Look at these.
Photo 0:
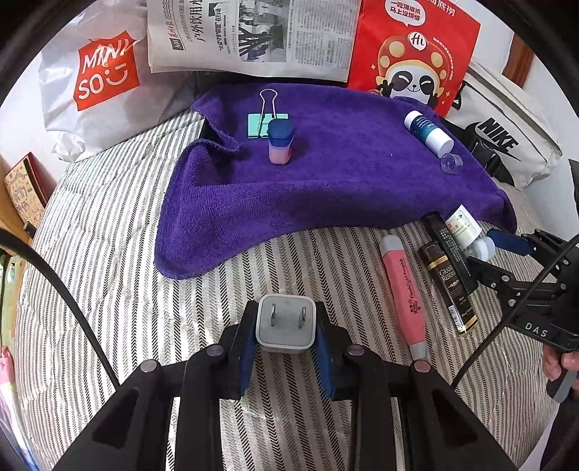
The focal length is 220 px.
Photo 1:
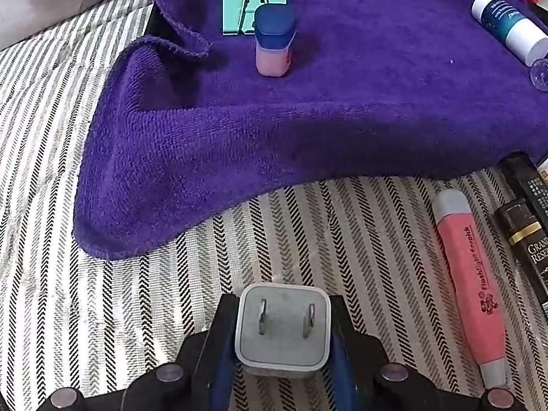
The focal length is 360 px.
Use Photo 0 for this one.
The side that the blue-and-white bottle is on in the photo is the right.
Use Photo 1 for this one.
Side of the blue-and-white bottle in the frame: right.
